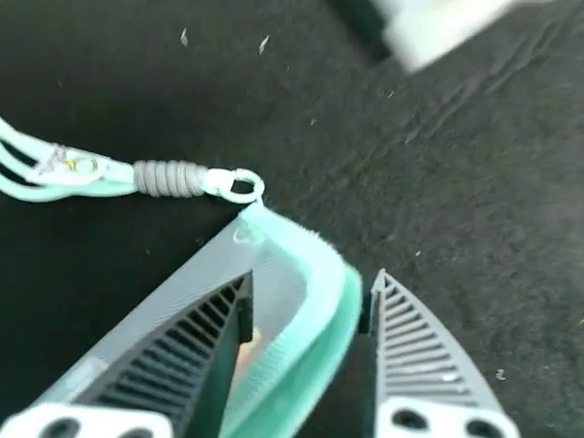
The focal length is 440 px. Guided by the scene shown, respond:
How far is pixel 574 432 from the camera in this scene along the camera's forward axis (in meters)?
0.22

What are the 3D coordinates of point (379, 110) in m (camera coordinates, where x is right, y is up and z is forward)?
(0.045, 0.056, 0.229)

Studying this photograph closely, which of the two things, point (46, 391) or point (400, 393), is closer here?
point (400, 393)

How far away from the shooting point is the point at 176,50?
235mm

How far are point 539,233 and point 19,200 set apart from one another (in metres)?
0.27

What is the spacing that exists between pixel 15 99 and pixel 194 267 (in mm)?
133

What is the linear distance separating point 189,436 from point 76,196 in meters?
0.19

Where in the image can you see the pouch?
(280,245)

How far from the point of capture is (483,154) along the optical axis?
22.8 cm

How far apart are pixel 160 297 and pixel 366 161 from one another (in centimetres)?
12.5

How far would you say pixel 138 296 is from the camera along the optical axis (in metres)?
0.23

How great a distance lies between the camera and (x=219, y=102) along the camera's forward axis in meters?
0.23

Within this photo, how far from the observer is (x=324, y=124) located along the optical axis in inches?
8.97

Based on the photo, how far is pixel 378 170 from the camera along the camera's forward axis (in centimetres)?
22.6

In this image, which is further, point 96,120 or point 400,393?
point 96,120

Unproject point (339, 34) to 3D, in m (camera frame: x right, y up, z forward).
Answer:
(0.025, 0.098, 0.235)

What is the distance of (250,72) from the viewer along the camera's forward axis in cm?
23.2
